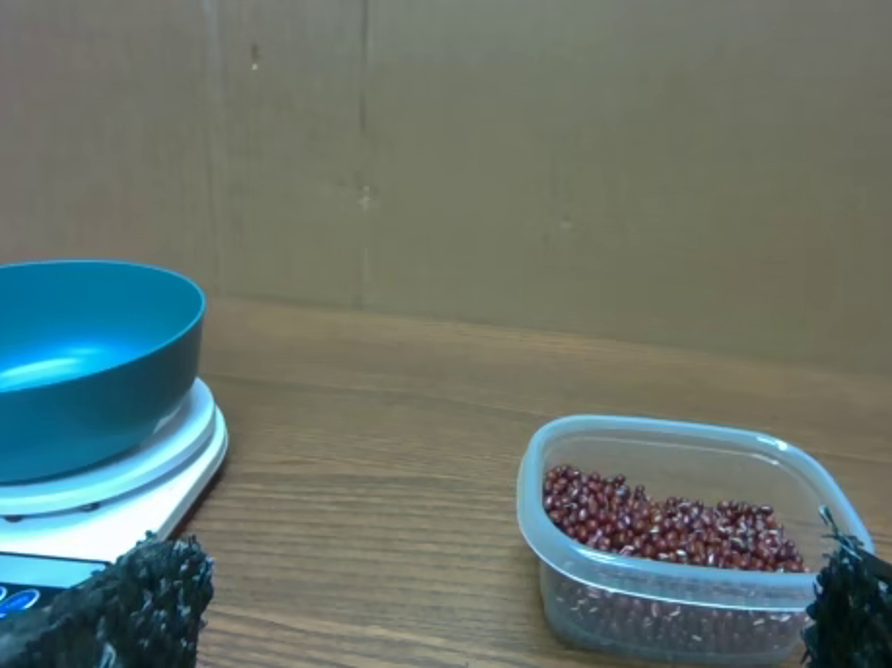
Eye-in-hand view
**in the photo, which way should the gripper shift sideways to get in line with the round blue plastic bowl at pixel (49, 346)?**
left

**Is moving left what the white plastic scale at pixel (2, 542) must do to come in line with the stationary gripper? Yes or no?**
No

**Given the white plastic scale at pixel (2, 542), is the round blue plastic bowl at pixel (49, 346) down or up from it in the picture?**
up

